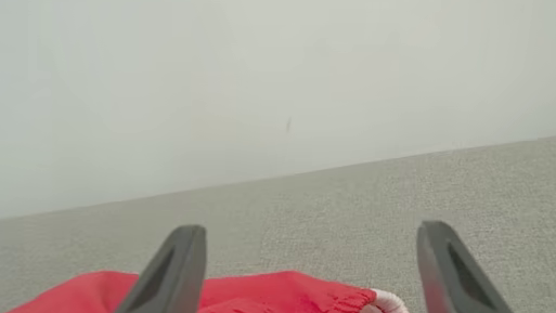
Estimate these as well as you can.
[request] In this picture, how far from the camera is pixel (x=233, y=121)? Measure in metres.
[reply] 0.645 metres
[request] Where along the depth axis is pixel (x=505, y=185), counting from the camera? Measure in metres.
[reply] 0.414 metres
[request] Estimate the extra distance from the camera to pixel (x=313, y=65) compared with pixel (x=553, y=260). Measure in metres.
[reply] 0.308 metres
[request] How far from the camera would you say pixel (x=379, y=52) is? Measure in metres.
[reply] 0.596 metres
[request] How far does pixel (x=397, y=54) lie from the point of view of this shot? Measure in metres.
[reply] 0.593 metres
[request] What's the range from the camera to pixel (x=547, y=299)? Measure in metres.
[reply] 0.270 metres
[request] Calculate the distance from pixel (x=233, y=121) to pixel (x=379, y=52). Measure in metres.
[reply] 0.186 metres
